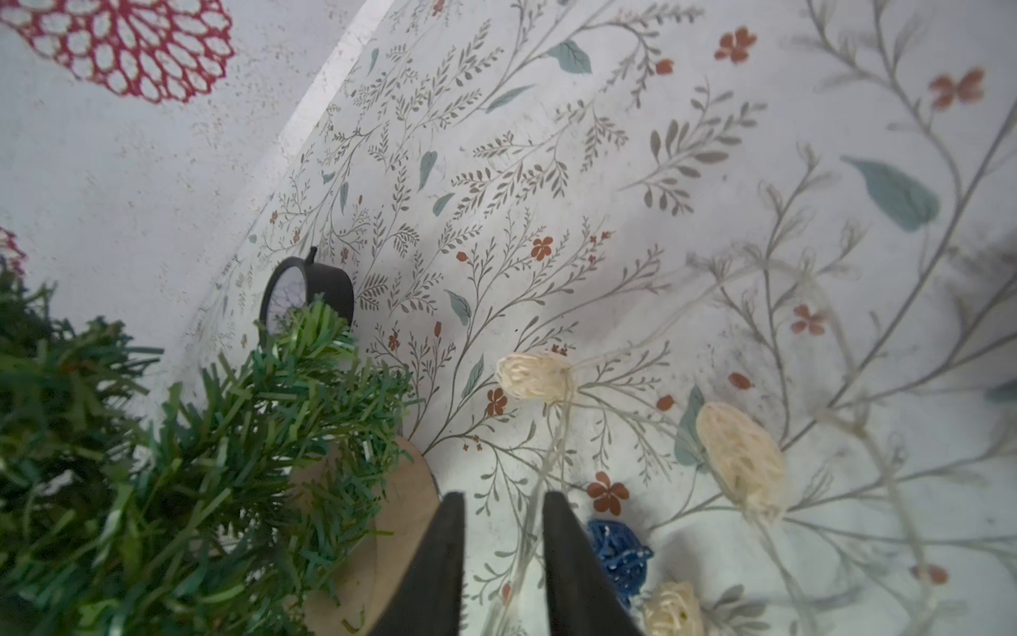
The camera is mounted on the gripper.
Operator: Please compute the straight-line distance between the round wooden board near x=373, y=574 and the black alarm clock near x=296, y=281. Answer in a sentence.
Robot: It's about 22.5 cm.
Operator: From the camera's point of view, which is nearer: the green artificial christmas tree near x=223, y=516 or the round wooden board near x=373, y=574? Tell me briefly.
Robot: Going with the green artificial christmas tree.
